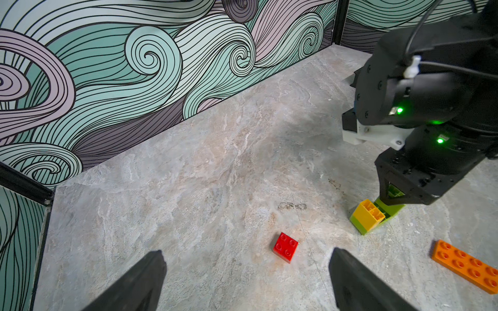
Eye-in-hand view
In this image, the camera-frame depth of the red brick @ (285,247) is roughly 29 cm.
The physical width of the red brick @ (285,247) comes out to 3 cm.
